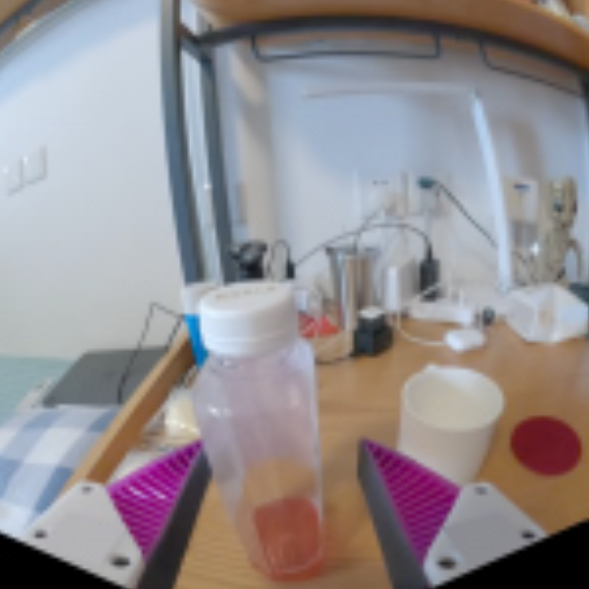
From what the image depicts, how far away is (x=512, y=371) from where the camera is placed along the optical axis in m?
0.37

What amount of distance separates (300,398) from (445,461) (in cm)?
13.5

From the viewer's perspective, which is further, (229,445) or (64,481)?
(64,481)

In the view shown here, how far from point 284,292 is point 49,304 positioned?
0.86 meters

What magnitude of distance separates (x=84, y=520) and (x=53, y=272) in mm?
832

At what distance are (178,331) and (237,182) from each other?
1.036 ft

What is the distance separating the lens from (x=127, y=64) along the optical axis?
537 millimetres

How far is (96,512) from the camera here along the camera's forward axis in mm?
75

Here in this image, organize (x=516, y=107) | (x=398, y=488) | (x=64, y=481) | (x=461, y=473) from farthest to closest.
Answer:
1. (x=516, y=107)
2. (x=64, y=481)
3. (x=461, y=473)
4. (x=398, y=488)

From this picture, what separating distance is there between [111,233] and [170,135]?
369mm

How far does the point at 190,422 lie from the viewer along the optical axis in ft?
0.94

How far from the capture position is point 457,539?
67 millimetres

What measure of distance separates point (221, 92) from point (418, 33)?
0.37m

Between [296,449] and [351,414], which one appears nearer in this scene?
[296,449]

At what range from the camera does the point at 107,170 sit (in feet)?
2.01

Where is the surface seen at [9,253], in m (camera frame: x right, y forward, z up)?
(-0.777, 0.691, 0.125)

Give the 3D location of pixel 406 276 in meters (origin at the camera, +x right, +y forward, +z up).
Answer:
(0.171, 0.506, 0.028)

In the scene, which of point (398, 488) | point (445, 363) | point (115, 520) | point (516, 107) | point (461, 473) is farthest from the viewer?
point (516, 107)

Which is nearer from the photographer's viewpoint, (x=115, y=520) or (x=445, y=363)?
(x=115, y=520)

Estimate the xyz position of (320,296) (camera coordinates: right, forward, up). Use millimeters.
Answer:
(42, 565, -3)

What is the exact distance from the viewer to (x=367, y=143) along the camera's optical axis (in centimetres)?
55.6

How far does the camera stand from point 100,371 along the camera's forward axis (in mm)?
618

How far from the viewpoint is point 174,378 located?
39.0 cm
